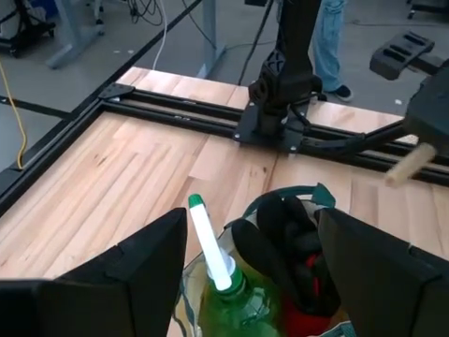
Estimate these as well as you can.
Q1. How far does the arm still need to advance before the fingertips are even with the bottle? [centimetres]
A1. 12.8

